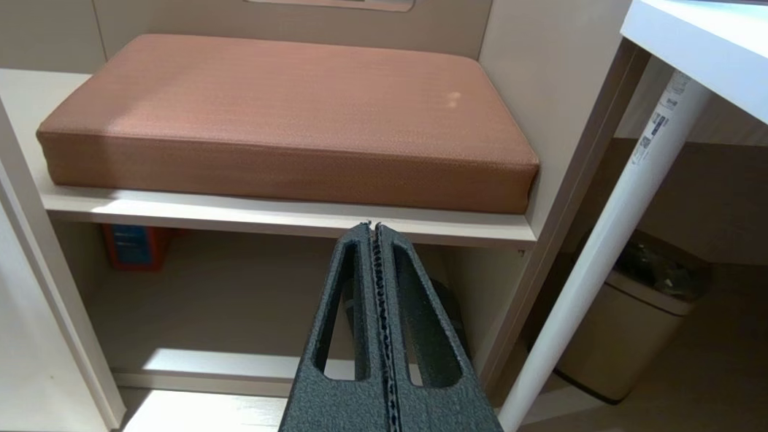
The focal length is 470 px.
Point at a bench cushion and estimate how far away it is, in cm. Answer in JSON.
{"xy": [296, 110], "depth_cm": 70.2}
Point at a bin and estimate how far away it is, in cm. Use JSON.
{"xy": [627, 332], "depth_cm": 84.5}
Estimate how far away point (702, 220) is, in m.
1.26
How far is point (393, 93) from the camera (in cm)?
77.4
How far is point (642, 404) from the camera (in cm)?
95.2
